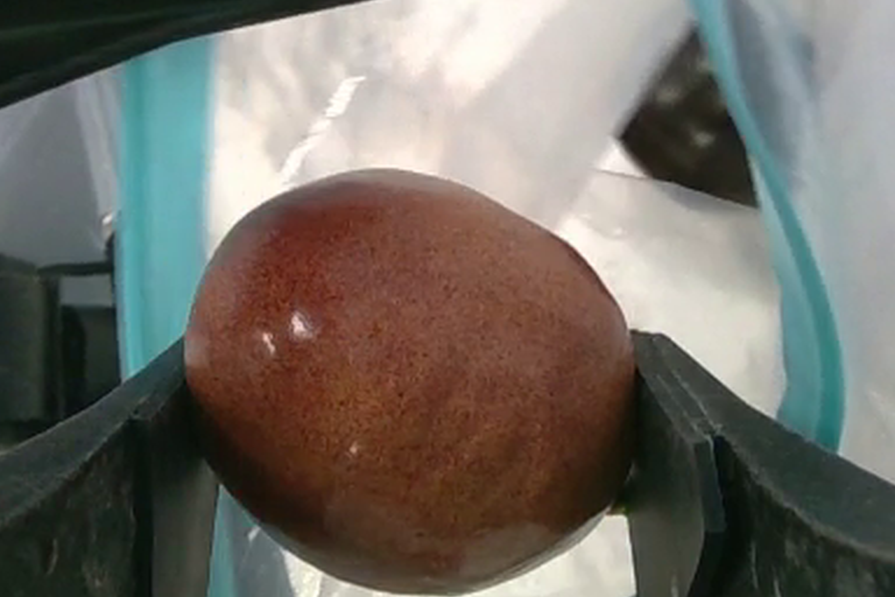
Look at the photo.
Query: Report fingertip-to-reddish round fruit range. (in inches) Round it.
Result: 2 in from the fingertips.
